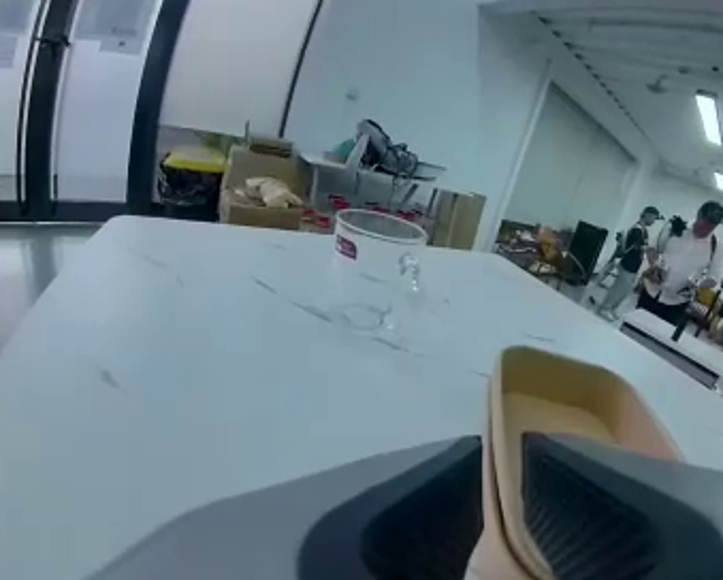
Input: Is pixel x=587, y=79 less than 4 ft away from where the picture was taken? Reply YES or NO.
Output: NO
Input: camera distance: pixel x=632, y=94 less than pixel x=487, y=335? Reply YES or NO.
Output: NO
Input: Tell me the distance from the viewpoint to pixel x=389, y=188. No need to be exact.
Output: 7 ft
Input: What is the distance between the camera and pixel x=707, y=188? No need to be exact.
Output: 9 ft
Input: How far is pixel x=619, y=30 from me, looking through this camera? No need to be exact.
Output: 6 ft
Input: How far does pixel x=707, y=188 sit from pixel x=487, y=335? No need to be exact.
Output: 19 ft
